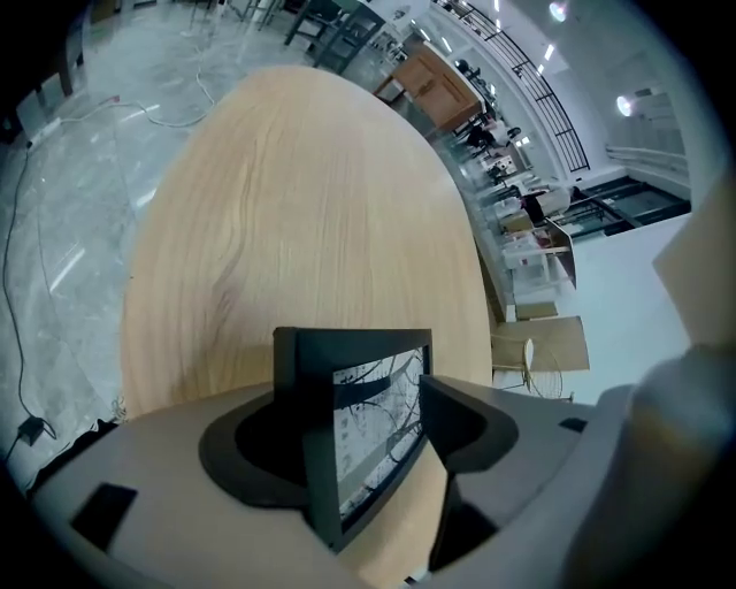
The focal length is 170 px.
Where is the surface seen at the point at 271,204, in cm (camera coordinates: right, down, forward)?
(-6.4, -6.2, 10.3)

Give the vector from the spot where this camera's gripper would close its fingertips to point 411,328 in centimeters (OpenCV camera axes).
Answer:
(3.7, -2.0, 5.8)

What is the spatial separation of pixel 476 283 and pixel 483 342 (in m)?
0.120

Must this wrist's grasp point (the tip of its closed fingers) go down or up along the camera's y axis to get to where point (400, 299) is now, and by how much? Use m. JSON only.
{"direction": "up", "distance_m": 0.049}

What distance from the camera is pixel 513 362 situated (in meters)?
1.265

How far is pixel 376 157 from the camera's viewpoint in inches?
7.54

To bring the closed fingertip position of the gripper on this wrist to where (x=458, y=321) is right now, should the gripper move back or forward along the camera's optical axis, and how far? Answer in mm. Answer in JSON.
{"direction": "forward", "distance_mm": 129}

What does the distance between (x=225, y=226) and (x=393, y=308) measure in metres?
0.143

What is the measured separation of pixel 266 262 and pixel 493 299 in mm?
1951

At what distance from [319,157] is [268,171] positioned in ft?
0.186

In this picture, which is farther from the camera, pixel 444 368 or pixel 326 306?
pixel 444 368

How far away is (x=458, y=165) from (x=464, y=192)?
0.311 metres

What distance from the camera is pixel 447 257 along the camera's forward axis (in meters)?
0.256

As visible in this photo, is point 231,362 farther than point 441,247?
No

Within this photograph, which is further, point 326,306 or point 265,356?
point 326,306

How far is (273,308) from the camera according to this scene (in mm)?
95

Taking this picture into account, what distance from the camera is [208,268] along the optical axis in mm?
75

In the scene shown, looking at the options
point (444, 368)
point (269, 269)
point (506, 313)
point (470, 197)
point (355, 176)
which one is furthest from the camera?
point (506, 313)

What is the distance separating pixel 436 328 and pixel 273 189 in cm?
21.1

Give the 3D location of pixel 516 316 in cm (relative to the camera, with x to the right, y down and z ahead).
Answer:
(169.0, 24.9, 158.7)

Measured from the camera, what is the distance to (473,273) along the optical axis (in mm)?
322

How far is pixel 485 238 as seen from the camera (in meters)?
1.503

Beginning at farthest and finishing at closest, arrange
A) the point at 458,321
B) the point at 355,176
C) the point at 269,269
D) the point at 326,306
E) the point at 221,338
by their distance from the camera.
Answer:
1. the point at 458,321
2. the point at 355,176
3. the point at 326,306
4. the point at 269,269
5. the point at 221,338

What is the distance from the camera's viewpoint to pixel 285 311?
3.95 inches

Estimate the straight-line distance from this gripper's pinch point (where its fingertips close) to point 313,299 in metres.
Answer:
0.066

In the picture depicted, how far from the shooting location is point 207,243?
0.076 meters

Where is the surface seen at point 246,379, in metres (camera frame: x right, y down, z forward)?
(-0.065, 0.046, 0.079)
